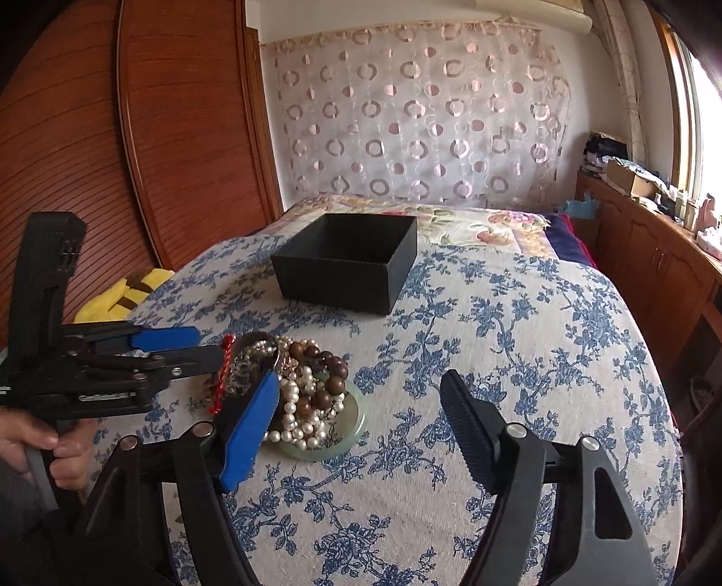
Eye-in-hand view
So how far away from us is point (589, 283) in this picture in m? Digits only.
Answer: 0.27
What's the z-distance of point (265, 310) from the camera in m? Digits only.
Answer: 0.30
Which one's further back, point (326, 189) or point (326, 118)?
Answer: point (326, 189)
